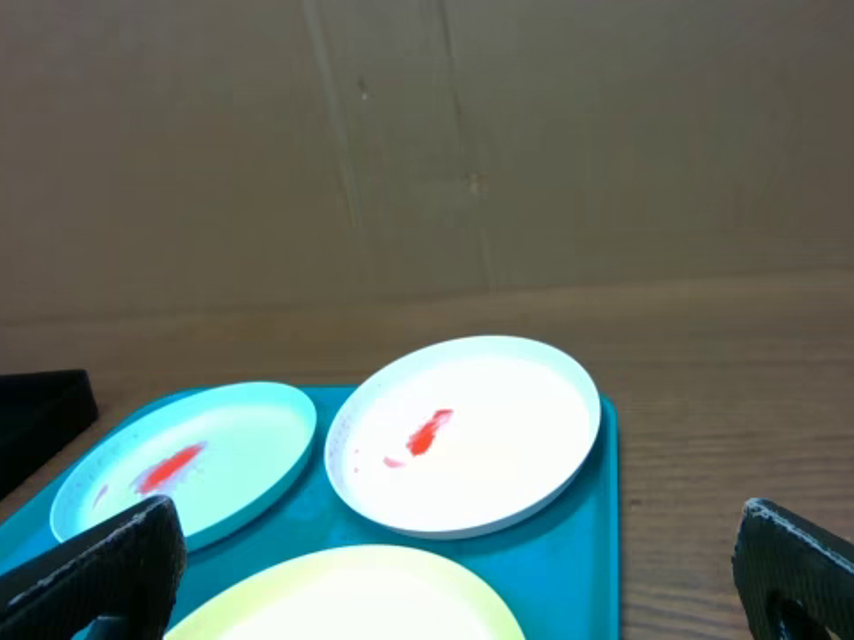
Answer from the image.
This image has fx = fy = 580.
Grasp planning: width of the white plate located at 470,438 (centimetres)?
18.2

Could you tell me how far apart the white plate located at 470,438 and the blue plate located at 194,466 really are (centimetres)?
21.7

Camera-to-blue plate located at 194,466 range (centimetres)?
44.1

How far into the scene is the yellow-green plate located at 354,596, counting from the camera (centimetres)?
29.8

